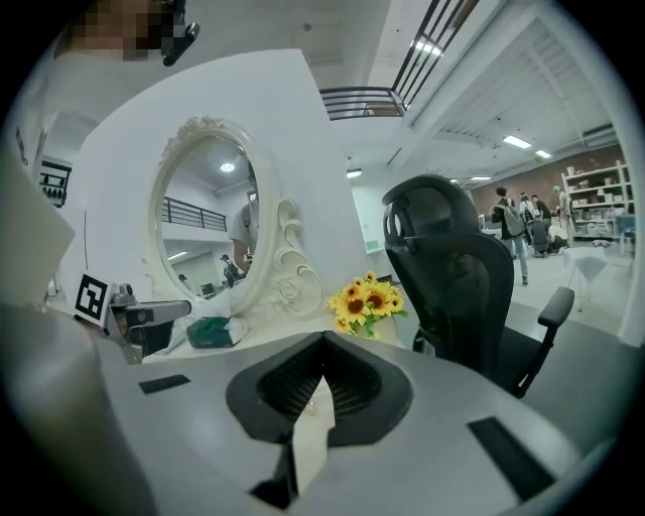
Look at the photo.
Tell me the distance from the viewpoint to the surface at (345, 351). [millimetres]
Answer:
Roughly 79 mm.
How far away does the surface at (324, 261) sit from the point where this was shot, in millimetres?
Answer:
The surface at (324, 261) sits about 427 mm away.
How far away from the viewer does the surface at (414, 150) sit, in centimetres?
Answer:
Roughly 227.5 cm from the viewpoint.
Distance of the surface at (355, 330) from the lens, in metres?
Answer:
0.288 m or so.
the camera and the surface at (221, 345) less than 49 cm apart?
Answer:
Yes.
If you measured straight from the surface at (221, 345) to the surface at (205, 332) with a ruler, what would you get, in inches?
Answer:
Best guess: 2.1 in.
